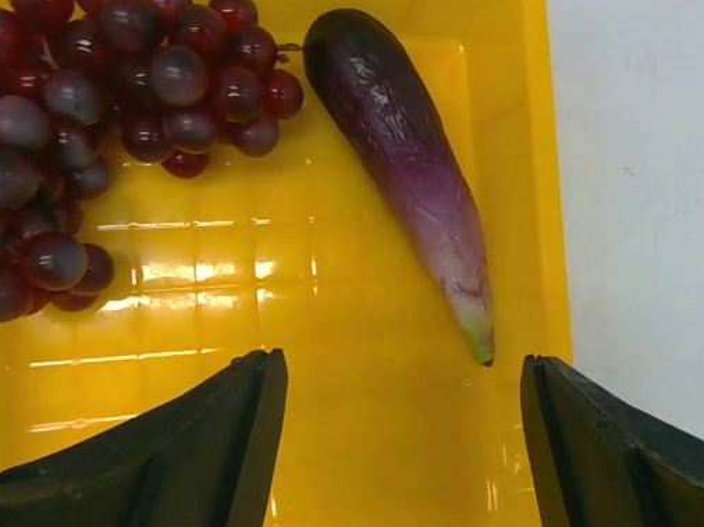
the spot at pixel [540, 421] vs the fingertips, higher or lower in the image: Lower
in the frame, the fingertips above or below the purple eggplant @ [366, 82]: Below
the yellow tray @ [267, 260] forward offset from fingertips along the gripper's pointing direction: 10.5 cm
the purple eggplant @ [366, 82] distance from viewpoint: 25.1 cm
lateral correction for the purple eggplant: Left
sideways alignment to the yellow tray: 6.3 cm left
